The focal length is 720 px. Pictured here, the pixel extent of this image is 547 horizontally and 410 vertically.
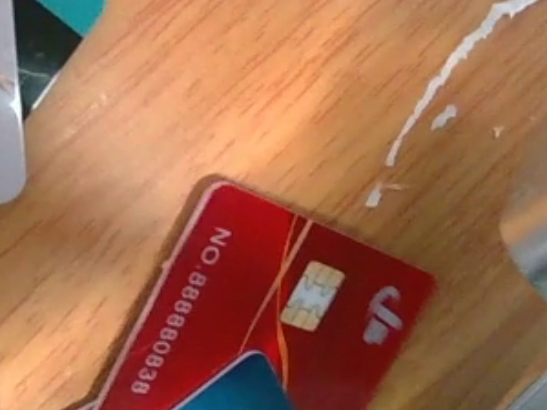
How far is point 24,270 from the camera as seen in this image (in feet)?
0.28

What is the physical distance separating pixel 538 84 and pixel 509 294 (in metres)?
0.04

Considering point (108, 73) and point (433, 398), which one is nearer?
point (108, 73)

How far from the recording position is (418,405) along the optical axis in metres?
0.15

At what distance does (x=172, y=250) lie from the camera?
0.10 meters

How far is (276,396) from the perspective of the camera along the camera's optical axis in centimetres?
11.8

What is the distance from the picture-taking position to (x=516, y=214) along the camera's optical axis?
8.3 centimetres

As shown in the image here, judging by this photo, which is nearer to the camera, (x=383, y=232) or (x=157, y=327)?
(x=157, y=327)

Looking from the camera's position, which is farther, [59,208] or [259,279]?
[259,279]

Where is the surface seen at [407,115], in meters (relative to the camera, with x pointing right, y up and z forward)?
(0.020, 0.014, 0.114)

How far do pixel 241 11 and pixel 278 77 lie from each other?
0.01m

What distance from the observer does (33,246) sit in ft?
0.28

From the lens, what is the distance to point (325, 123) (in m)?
0.10

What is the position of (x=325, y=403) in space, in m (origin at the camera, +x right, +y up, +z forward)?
(0.009, -0.034, 0.126)

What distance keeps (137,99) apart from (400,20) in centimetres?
4.2

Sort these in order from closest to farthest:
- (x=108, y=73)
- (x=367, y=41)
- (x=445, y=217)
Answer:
(x=108, y=73)
(x=367, y=41)
(x=445, y=217)

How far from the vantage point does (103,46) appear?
0.266ft

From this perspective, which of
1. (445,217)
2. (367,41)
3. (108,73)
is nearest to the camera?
(108,73)

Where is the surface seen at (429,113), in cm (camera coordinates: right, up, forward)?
(2.4, 1.4, 11.6)

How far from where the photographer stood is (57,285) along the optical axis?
3.53 inches

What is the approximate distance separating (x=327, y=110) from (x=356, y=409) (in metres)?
0.06
